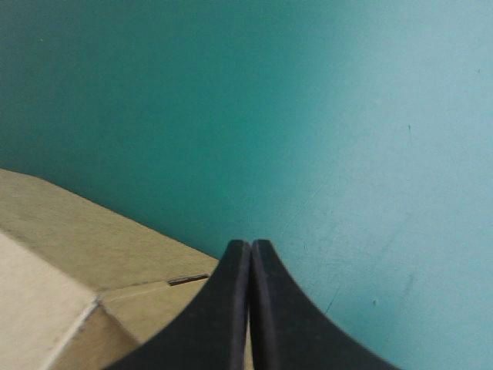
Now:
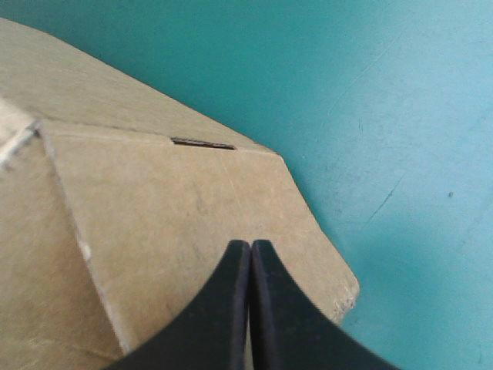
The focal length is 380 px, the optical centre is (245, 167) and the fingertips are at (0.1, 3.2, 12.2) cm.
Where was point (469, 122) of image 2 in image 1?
[382, 245]
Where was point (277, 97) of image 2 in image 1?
[240, 222]
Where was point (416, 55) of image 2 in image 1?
[340, 193]
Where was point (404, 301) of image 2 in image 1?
out of view
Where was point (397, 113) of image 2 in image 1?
[331, 237]
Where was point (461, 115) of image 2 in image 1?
[376, 239]
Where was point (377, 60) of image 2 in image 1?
[313, 196]
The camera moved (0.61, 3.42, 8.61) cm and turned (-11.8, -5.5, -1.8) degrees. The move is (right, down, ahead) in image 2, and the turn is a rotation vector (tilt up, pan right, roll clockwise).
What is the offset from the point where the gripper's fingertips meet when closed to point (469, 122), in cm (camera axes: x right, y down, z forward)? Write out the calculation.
Same point in image 1: (382, 245)
Lens distortion: small
Without the rotation = (382, 245) rotated by (11.8, 5.5, 1.8) degrees = (420, 172)
Parallax in y = 172 - 122 = 50 px
Pixels from centre = 172 - 167 = 5 px
Depth = (focal length × move down - pixels from centre × move ahead) / parallax = (380 × 3.42 - 5 × 8.61) / 50 = (1299.6 - 43.05) / 50 = 1256.55 / 50 = 25.1 cm
Right of the camera ≈ 14.6 cm
Down from the camera ≈ -2.9 cm
Offset = (right, down, depth) - fingertips = (14.6, -2.9, 25.1) - (0.1, 3.2, 12.2) = (14.5, -6.1, 12.9) cm
Between the fingers? no
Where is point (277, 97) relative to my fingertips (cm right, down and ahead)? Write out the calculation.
Same point in image 1: (240, 222)
Lens distortion: small
Without the rotation = (240, 222) rotated by (11.8, 5.5, 1.8) degrees = (276, 144)
Parallax in y = 144 - 97 = 47 px
Pixels from centre = 144 - 167 = -23 px
Depth = (focal length × move down - pixels from centre × move ahead) / parallax = (380 × 3.42 - (-23) × 8.61) / 47 = (1299.6 - (-198.03)) / 47 = 1497.63 / 47 = 31.9 cm
Right of the camera = (x - centre x) × depth / focal length = (277 - 245) × 31.9 / 380 = 2.7 cm
Down from the camera = (y - centre y) × depth / focal length = (97 - 167) × 31.9 / 380 = -5.9 cm
Offset = (right, down, depth) - fingertips = (2.7, -5.9, 31.9) - (0.1, 3.2, 12.2) = (2.6, -9.1, 19.7) cm
Between the fingers? no
